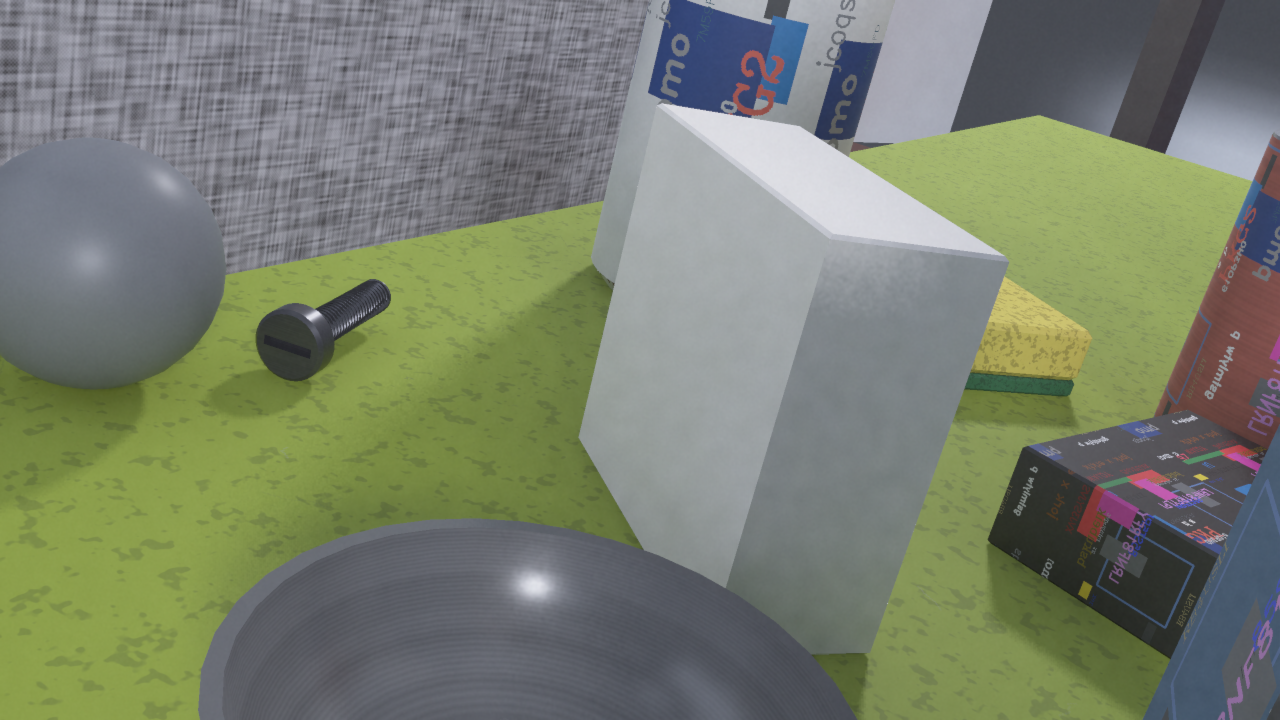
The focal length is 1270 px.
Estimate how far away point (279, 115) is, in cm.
74.4
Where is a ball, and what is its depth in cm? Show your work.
Position in the image: (103, 263)
Endpoints: (113, 140), (113, 387)
Apparent size = 387 - 140 = 247 px
Real size ≈ 5.4 cm
Distance from the camera = focal length · real size / apparent size = 1270 · 5.4 / 247 = 27.8 cm
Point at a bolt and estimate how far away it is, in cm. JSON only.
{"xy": [312, 332], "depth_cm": 31.5}
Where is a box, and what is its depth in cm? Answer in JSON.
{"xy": [782, 368], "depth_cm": 23.1}
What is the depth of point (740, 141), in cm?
27.5
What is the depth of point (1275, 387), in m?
0.39
